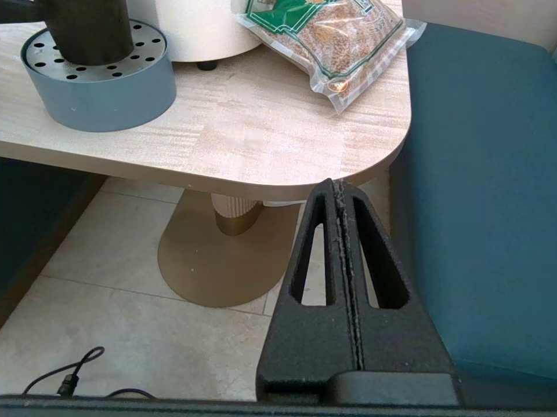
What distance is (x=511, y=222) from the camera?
2.284 feet

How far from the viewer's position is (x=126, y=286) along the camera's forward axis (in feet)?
3.38

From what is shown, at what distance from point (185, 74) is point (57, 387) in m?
0.83

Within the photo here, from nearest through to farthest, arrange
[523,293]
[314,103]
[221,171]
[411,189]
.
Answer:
[221,171] < [314,103] < [523,293] < [411,189]

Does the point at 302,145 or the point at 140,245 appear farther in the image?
the point at 140,245

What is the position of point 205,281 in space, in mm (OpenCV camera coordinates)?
(-197, 197, 1031)

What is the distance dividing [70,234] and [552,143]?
1.31 meters

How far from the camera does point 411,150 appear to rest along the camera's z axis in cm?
85.8

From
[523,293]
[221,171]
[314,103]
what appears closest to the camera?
[221,171]

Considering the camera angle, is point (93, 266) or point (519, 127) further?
point (93, 266)

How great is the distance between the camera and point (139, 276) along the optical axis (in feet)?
3.44

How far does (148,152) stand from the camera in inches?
12.96

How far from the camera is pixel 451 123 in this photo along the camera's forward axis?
2.910 feet

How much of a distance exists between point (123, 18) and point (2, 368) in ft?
3.04

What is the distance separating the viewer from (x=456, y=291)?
0.60 meters

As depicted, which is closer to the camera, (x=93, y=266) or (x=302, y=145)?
(x=302, y=145)

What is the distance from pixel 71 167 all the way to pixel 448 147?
0.76 metres

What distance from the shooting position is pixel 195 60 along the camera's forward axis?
39.9 cm

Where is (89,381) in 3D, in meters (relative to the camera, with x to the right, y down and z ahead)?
(-0.431, 0.398, 0.879)

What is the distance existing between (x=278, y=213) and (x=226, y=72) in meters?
0.80

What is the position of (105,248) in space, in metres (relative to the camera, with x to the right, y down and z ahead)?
(-0.493, 0.115, 1.103)

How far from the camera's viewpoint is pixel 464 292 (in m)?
0.60

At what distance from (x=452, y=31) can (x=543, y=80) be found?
33.6 centimetres
